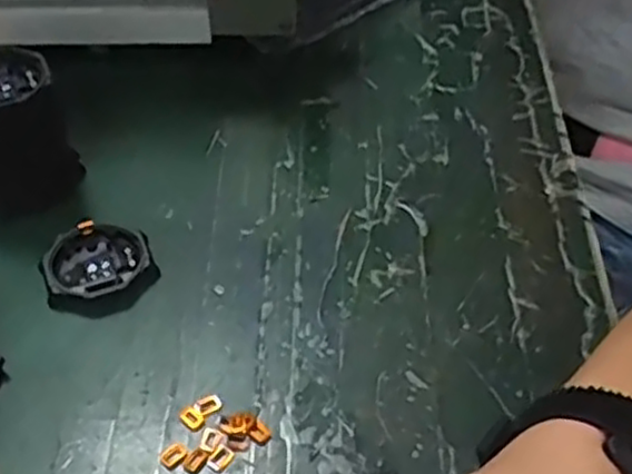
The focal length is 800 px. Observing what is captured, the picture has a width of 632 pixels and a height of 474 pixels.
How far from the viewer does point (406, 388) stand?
1.140 feet

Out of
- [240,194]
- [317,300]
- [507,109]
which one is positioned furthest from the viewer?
[507,109]

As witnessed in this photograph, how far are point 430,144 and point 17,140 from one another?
0.222 m

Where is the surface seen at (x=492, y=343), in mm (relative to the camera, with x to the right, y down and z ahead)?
(80, 49, 364)

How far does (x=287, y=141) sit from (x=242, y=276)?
0.338 ft

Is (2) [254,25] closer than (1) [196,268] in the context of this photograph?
No

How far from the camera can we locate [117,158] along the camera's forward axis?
0.452 meters

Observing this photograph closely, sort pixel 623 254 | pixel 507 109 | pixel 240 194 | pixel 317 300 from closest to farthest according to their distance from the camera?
1. pixel 317 300
2. pixel 240 194
3. pixel 507 109
4. pixel 623 254

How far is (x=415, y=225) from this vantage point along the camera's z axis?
41.3cm

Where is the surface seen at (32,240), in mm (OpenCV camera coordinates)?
(-148, 2, 409)

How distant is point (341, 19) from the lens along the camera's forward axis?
53.9 centimetres

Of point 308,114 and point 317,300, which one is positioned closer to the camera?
point 317,300

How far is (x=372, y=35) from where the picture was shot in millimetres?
538

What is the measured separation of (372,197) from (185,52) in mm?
151

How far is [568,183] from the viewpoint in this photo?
43.1 centimetres

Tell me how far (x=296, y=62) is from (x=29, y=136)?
179 mm

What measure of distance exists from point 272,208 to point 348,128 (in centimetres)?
8.0

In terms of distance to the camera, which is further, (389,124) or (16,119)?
(389,124)

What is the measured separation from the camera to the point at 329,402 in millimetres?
342

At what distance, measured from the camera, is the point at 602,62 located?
0.577 m

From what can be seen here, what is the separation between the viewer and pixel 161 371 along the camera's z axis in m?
0.351

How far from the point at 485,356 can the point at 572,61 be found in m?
0.302

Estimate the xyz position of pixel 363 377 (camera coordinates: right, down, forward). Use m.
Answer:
(0.021, 0.062, 0.350)
